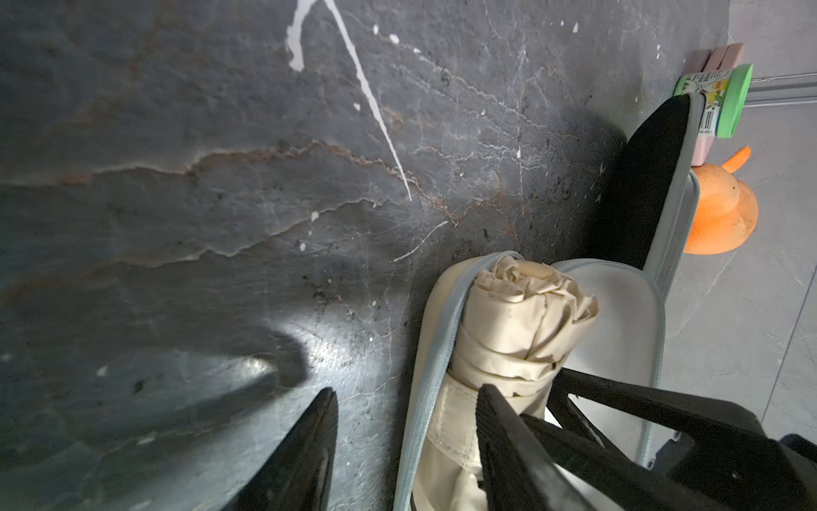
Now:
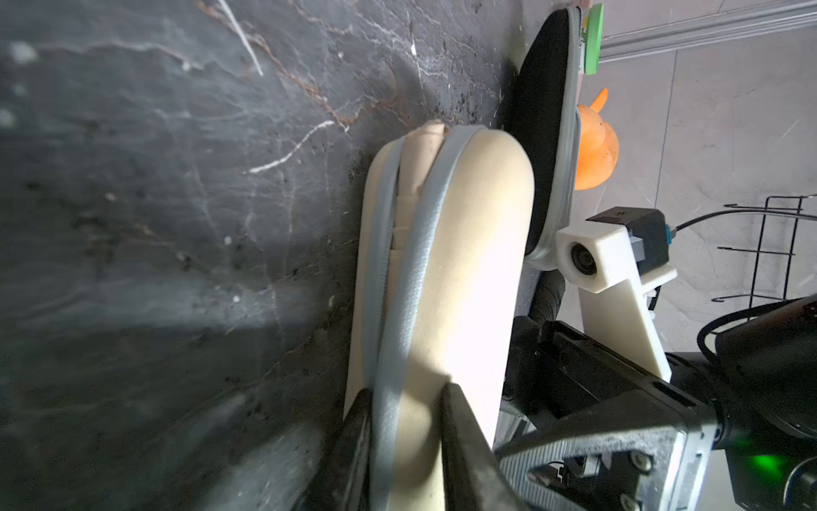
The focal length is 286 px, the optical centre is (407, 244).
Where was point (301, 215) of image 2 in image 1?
[416, 286]
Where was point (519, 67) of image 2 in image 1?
[628, 137]
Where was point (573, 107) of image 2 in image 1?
[680, 194]
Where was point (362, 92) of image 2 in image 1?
[472, 196]
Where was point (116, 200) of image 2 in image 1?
[331, 282]
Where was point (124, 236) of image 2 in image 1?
[330, 301]
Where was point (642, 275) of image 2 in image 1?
moved
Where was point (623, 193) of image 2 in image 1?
[761, 267]
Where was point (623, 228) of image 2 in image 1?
moved
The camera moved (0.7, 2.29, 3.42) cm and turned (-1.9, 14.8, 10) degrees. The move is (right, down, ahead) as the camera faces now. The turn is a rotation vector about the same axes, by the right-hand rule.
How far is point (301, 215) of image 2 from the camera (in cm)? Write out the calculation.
Match in image 1: (416, 286)
Lens distortion: small
Corrected for the turn = (416, 286) rotated by (1.9, -14.8, -10) degrees = (348, 281)
Parallax in y = 281 - 215 = 66 px
Pixels from centre = 281 - 244 = 37 px
Depth = (focal length * move down - pixels from centre * move ahead) / parallax = (286 * 2.29 - 37 * 3.42) / 66 = (654.94 - 126.54) / 66 = 528.4 / 66 = 8.0 cm
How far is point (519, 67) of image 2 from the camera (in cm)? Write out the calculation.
Match in image 1: (628, 137)
Lens distortion: small, but non-square pixels can throw off triangulation
Estimated depth: about 25.3 cm
